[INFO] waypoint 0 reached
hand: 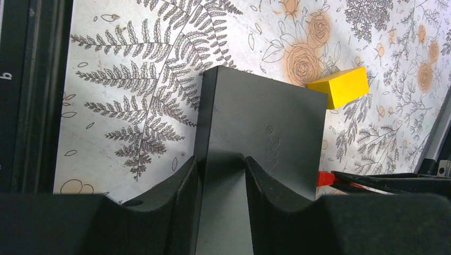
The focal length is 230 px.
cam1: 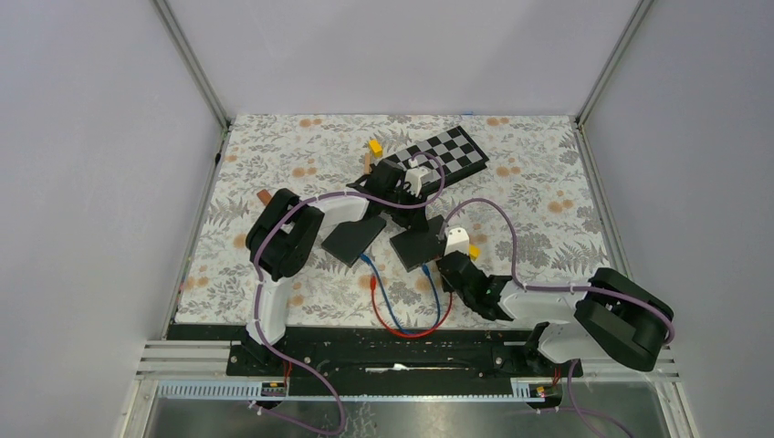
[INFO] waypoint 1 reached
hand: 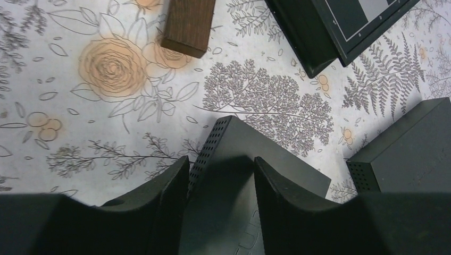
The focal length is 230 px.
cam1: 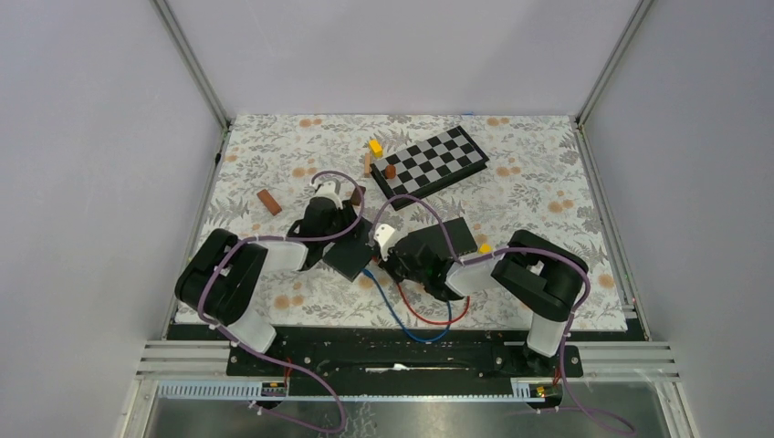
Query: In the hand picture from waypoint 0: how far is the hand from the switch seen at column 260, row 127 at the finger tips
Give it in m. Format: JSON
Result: {"estimate_m": 0.03}
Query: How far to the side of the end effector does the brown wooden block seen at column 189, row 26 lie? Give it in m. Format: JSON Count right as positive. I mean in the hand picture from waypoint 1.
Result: {"right_m": -0.02}
